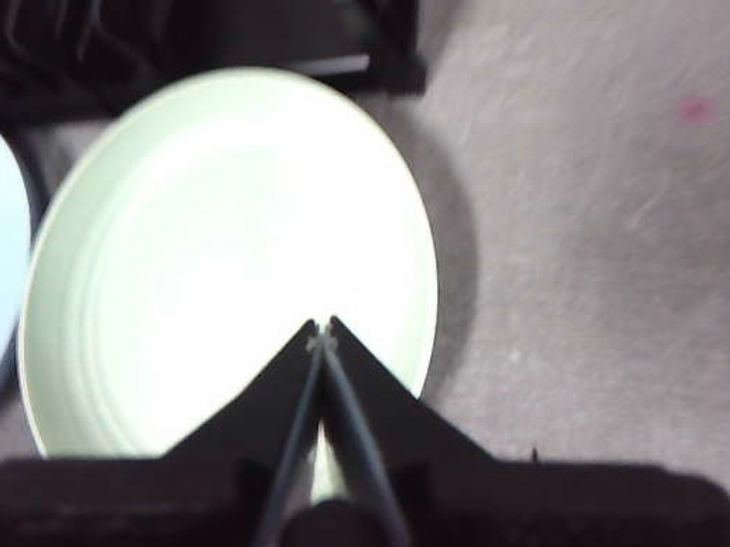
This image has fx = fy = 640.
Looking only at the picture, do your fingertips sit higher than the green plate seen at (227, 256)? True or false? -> False
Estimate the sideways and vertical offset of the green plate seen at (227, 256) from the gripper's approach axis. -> Left 0.044 m; down 0.052 m
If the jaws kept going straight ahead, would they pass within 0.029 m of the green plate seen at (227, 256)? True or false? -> False
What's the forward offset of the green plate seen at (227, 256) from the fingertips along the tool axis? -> Approx. 0.148 m
